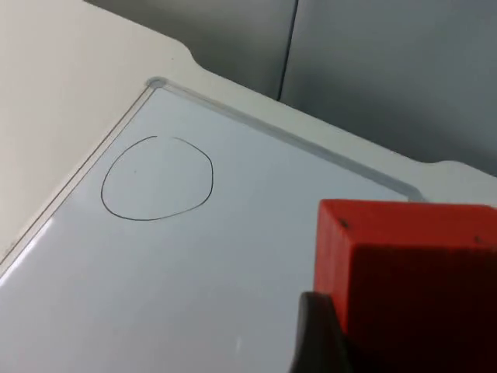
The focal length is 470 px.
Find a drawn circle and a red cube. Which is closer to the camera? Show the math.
Drawn circle: at (156, 179), depth ~ 57.6 cm
Red cube: at (411, 280), depth ~ 9.5 cm
Compare the depths: 9.5 < 57.6
Answer: red cube
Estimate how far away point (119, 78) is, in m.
0.661
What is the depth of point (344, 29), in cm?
60.6
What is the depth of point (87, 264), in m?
0.515
